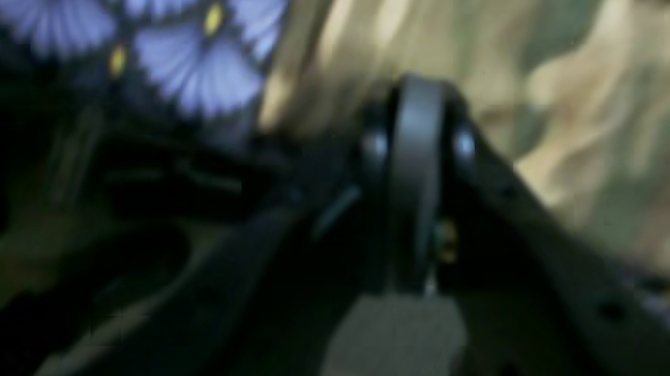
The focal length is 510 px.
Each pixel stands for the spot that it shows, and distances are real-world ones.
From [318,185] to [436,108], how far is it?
0.030m

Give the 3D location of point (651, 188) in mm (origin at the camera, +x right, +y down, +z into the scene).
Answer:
(82, 0, 124)

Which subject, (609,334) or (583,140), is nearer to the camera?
(609,334)

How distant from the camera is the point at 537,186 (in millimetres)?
127

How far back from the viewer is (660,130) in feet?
0.398

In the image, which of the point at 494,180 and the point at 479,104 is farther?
the point at 479,104

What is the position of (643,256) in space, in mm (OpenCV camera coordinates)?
(80, 18, 126)

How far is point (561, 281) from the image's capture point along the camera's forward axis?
6.7 centimetres

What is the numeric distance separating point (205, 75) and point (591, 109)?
9.9cm

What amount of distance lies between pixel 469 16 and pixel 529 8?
1.5 cm

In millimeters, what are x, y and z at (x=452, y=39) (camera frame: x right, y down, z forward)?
(29, -37, 123)

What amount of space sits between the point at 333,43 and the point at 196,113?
0.130 ft

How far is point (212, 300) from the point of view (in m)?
0.067

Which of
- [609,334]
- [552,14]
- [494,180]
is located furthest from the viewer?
[552,14]

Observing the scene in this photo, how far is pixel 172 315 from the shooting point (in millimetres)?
66

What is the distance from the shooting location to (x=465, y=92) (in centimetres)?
12.4

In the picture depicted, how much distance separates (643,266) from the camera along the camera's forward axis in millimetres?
126

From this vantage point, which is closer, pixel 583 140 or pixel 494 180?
pixel 494 180

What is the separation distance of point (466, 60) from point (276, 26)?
0.049 m

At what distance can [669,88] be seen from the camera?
0.119 meters

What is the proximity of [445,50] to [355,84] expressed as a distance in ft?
0.079

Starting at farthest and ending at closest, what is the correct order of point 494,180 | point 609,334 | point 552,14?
point 552,14 > point 494,180 > point 609,334

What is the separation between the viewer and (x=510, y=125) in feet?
0.409
